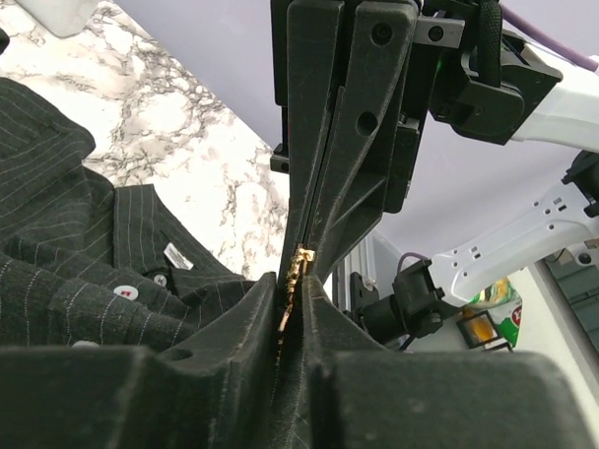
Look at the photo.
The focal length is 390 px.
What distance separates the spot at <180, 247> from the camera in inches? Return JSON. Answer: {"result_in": 15.6}
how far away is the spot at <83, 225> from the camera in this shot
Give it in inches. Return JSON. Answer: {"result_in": 12.2}
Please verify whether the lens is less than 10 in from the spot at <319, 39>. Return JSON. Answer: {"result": true}
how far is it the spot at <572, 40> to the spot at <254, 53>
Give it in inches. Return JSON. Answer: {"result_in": 18.8}
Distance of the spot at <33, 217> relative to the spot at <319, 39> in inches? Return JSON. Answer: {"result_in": 9.9}
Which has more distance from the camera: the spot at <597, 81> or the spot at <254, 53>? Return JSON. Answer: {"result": "spot at <254, 53>"}
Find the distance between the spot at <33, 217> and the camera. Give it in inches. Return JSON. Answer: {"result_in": 11.1}
